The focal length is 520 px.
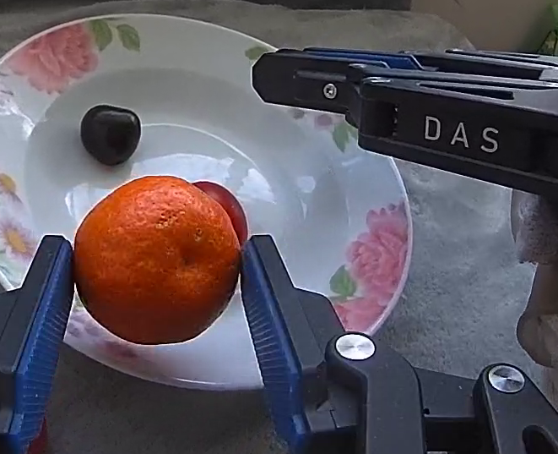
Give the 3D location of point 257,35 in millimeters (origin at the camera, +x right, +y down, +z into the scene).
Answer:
(-11, -117, 307)

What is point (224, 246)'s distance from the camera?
11.7 cm

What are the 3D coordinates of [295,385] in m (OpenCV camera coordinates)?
(0.003, 0.025, 0.078)

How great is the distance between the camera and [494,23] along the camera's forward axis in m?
0.594

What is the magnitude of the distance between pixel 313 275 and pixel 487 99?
108 millimetres

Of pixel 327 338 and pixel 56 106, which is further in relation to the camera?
pixel 56 106

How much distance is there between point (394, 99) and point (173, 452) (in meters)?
0.121

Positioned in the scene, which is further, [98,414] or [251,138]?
[251,138]

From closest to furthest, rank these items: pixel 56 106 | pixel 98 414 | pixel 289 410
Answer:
pixel 289 410, pixel 98 414, pixel 56 106

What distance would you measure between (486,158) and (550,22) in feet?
2.302

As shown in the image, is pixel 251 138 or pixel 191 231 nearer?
pixel 191 231

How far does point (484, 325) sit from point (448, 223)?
6.2cm

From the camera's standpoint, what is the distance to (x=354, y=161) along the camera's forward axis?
0.770 ft

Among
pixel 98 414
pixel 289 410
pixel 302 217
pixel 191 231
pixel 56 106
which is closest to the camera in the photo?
pixel 289 410

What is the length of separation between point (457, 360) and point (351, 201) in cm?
8.7

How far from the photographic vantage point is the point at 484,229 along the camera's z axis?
281mm

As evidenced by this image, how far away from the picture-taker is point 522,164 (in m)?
0.109

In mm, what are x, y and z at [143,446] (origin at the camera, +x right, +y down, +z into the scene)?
(-38, 70, 150)

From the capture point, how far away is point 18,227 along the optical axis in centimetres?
15.1

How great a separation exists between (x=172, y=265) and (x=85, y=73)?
138 millimetres

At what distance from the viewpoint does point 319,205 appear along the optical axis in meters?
0.228

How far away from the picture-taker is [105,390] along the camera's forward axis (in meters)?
0.155

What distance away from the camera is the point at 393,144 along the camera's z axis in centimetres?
12.5
